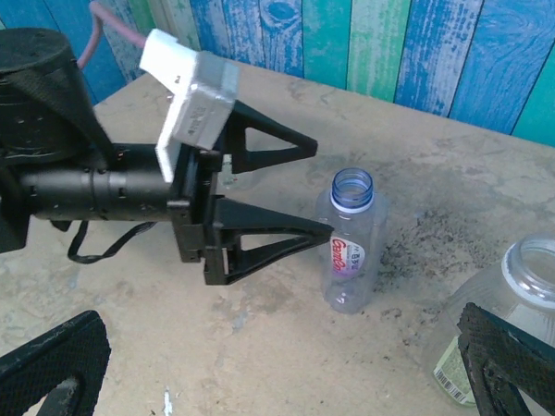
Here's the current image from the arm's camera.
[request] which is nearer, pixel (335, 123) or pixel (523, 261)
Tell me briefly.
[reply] That's pixel (523, 261).
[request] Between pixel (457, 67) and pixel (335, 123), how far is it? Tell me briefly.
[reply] I'd say 19.8 centimeters.
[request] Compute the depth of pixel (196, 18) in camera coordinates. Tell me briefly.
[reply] 79.0 centimeters.
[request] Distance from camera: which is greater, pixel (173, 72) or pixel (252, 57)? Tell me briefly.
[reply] Pixel (252, 57), I'd say.
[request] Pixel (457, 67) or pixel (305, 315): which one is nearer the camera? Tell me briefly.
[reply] Pixel (305, 315) is closer to the camera.
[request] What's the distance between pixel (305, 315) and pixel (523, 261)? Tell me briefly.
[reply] I'd say 23.8 centimeters.
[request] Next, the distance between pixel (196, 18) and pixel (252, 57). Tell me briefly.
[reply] Approximately 16.0 centimeters.
